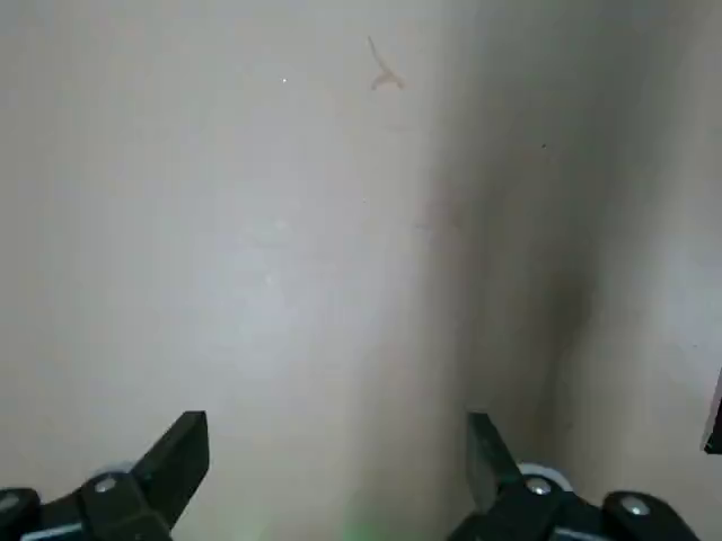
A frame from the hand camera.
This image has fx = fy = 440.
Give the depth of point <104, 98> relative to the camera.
54.2 cm
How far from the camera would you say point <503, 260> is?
57.7 cm
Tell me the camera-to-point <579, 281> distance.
58.2 cm
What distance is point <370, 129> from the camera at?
54.5 cm
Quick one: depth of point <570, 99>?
53.4 cm
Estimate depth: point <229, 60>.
53.0 cm
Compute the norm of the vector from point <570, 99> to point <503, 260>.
21.3 cm
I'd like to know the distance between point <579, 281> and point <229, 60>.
52.9 cm
